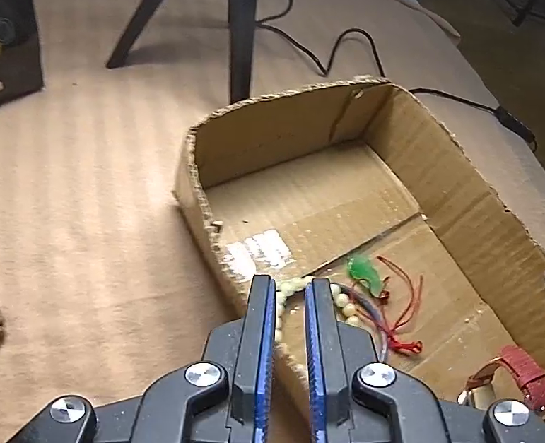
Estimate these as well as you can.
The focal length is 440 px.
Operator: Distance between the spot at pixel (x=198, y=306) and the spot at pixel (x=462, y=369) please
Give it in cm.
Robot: 16.9 cm
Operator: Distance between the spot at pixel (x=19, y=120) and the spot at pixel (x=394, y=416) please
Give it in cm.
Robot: 29.7 cm
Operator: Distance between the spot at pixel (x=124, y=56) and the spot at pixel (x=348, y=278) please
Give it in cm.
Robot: 23.8 cm
